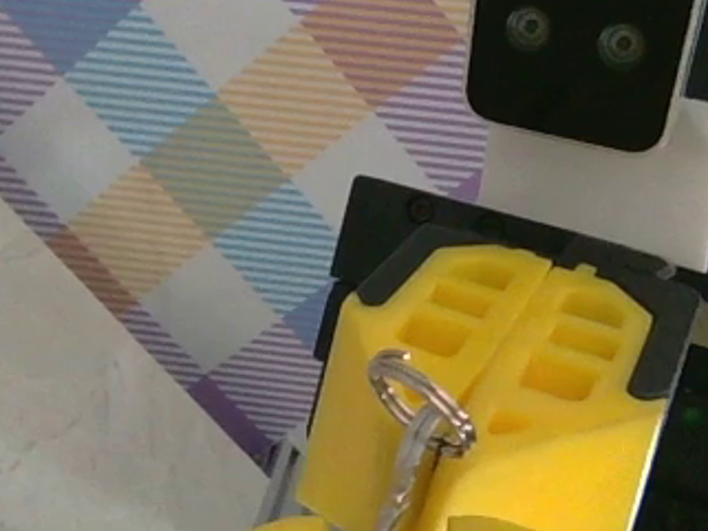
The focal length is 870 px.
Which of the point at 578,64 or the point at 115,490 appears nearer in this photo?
the point at 578,64

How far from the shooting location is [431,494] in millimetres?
106

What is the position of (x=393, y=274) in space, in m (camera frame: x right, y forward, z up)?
(0.007, 0.146, -0.001)

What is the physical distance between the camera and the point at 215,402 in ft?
2.553

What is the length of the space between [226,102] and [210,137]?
1.25 inches

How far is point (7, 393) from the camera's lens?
552 mm

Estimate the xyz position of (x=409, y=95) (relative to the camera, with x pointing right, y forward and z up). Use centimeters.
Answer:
(4.3, 66.0, 13.0)

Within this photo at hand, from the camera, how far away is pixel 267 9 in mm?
648

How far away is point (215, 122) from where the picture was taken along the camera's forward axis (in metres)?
0.685

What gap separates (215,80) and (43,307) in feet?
0.699

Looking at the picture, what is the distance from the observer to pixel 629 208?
178 millimetres

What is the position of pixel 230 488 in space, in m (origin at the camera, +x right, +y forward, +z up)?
(-0.094, 0.676, -0.171)

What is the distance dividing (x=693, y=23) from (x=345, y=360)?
0.089 m

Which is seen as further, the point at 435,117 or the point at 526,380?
the point at 435,117

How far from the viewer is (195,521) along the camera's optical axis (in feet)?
2.037

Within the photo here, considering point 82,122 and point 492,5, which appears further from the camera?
point 82,122

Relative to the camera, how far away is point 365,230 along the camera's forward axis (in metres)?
0.186

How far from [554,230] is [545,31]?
0.130 ft

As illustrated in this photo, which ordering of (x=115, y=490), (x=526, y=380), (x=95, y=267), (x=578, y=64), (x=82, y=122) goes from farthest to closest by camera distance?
(x=95, y=267), (x=82, y=122), (x=115, y=490), (x=578, y=64), (x=526, y=380)

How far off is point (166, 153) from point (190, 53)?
83mm

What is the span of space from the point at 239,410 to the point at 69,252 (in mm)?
201

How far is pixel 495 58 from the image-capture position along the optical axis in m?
0.170

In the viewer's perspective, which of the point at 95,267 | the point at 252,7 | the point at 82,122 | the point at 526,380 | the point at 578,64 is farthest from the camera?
the point at 95,267
